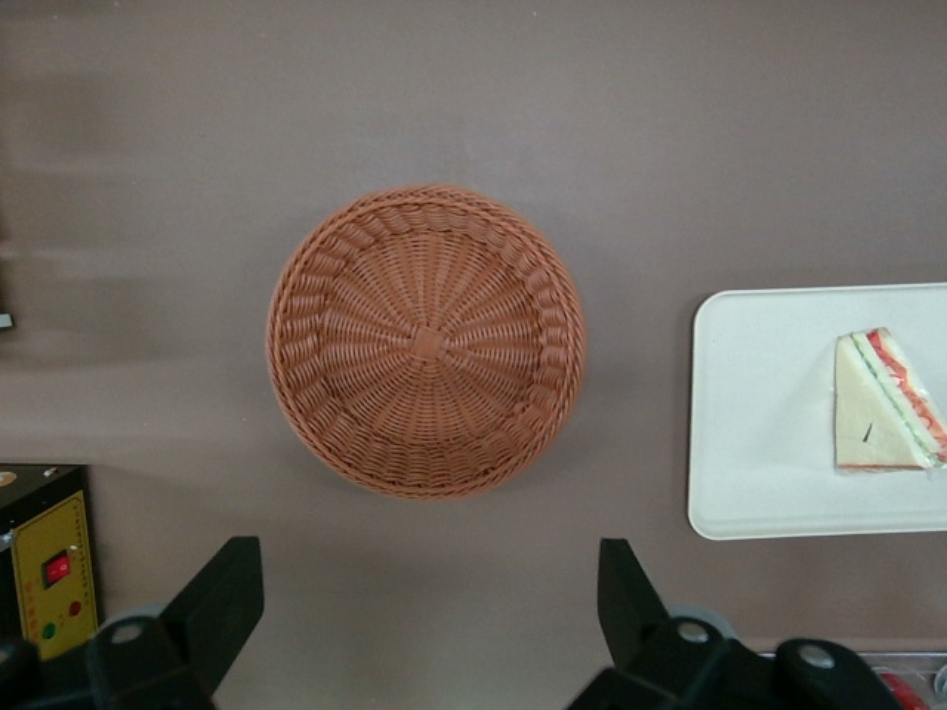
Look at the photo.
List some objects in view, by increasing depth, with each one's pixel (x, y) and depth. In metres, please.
- sandwich: [885, 419], 0.528 m
- black and yellow box: [48, 573], 0.548 m
- brown wicker basket: [426, 340], 0.566 m
- white rectangular tray: [762, 450], 0.599 m

